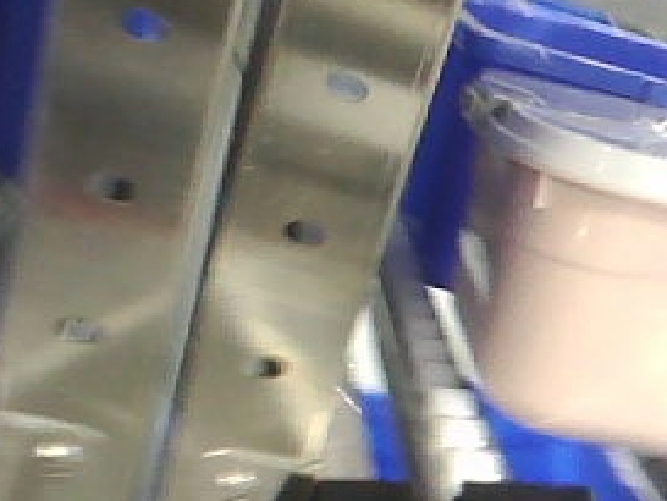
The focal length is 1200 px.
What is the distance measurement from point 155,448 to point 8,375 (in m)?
0.079

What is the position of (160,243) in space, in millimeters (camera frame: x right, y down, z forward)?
(-51, -2, 359)

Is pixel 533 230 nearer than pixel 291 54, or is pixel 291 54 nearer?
pixel 291 54

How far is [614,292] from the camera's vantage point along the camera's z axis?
1.730 feet

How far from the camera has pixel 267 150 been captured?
0.355m

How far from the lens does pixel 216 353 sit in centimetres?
38.5

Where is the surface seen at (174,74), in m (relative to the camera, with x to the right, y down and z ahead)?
(-0.043, -0.048, 0.335)

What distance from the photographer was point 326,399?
0.404 meters

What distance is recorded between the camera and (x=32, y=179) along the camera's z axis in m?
0.349

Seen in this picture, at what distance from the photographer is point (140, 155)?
0.345 metres

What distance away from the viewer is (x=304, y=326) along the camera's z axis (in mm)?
386

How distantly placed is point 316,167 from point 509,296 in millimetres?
205

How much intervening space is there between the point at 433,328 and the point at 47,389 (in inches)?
11.63

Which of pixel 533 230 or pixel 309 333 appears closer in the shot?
pixel 309 333

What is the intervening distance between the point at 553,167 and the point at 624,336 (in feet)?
0.299

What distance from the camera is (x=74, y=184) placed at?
34.7cm

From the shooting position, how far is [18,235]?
0.363 m

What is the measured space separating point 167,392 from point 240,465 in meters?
0.037

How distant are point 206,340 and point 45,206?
2.66 inches

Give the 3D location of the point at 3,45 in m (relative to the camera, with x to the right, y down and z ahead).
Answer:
(-0.178, -0.111, 0.669)
